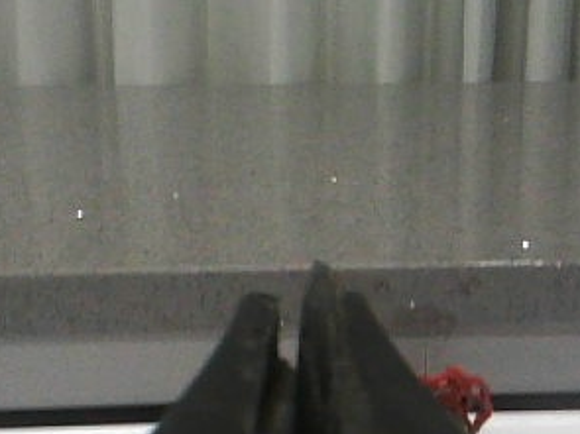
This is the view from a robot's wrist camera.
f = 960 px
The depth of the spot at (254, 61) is 1209 mm.
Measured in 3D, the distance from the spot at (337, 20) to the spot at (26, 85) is 398 mm.
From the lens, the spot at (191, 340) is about 598 mm away.
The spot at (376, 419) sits 89 mm from the camera.
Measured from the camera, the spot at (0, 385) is 603 mm away.
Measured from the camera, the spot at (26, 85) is 1199 mm away.
